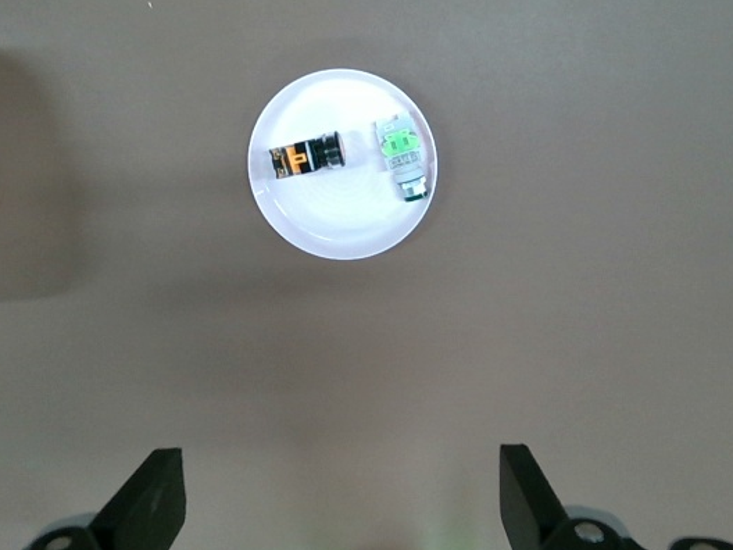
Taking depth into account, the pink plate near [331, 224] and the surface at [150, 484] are 43.1 centimetres apart.
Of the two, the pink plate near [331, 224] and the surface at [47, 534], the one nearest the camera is the surface at [47, 534].
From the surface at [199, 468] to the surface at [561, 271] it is 47.7 centimetres.
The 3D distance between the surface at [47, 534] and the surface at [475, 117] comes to 48.3 centimetres.
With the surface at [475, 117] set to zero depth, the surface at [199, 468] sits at 13.8 centimetres.
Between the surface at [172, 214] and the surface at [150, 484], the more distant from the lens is the surface at [172, 214].
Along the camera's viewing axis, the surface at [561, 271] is 55.4 centimetres out.
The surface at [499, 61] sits 49.6 centimetres from the camera.
